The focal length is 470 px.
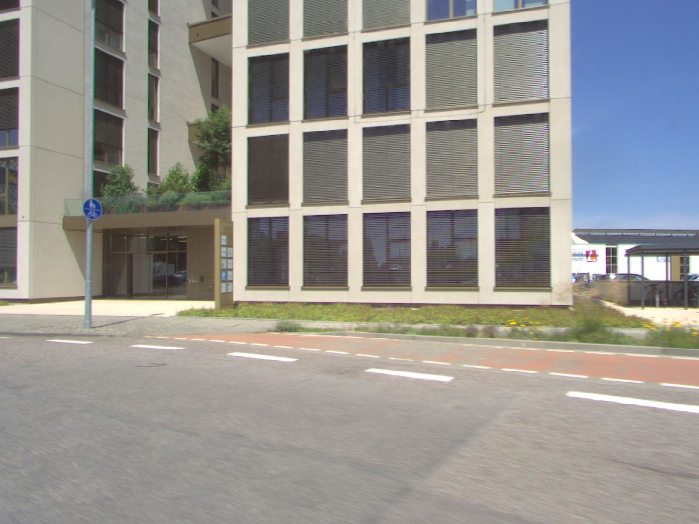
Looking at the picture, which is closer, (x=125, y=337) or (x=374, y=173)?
(x=125, y=337)

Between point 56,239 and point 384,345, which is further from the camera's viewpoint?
point 56,239

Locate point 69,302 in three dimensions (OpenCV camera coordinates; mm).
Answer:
(-13336, 1873, 23163)

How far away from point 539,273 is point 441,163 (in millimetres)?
5720

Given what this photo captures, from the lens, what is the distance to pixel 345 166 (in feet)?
66.3

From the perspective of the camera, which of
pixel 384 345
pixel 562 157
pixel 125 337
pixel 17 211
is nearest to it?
pixel 384 345

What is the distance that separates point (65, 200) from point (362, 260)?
706 inches

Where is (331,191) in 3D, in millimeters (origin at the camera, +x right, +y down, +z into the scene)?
(-747, -2922, 20396)

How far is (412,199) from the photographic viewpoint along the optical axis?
1919 centimetres

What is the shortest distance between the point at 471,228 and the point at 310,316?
299 inches

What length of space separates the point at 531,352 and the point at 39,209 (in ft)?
86.3

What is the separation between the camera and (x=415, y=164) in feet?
62.9

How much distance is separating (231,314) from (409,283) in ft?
23.4

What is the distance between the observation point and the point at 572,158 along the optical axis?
17332 millimetres

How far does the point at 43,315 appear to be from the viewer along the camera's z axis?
17.4 metres

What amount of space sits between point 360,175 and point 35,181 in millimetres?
17683

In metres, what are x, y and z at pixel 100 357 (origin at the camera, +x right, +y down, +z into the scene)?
(-4.19, 1.55, 8.16)

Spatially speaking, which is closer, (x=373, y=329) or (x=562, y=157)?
(x=373, y=329)

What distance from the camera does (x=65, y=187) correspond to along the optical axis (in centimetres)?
2681

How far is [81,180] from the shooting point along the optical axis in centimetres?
2765

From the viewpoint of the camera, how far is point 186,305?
21522 millimetres

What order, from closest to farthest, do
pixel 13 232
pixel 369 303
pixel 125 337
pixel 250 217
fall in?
pixel 125 337, pixel 369 303, pixel 250 217, pixel 13 232

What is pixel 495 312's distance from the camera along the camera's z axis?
52.2 ft
